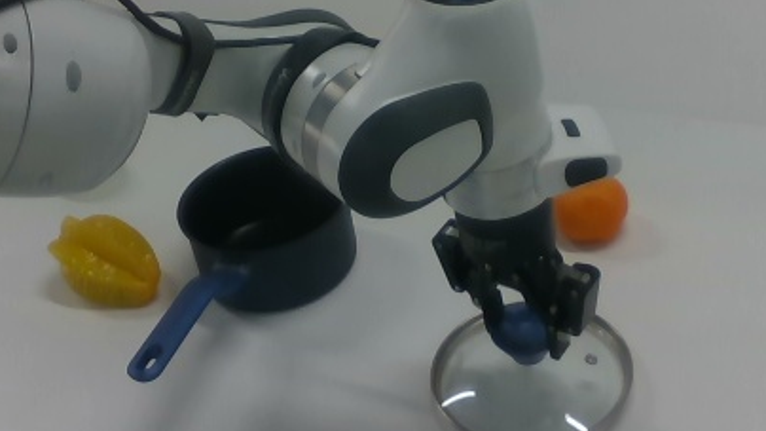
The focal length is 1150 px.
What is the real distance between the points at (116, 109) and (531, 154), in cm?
31.8
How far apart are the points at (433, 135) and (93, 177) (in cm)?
21.5
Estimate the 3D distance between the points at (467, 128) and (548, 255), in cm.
18.2
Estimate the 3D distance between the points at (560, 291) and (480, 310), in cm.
8.4
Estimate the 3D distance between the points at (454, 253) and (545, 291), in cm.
7.8
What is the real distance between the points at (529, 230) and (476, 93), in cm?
15.1
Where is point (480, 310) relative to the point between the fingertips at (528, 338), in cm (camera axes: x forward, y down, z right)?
0.4, -2.3, -3.9
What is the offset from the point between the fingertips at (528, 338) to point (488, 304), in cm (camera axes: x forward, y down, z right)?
-1.0, -3.0, -3.4
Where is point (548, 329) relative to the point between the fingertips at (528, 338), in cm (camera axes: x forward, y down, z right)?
-5.0, -1.6, 1.0
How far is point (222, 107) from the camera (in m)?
0.773
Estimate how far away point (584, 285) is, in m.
0.858
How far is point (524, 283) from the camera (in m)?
0.880
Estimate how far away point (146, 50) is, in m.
0.613
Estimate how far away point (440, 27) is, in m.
0.715
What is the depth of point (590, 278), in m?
0.862
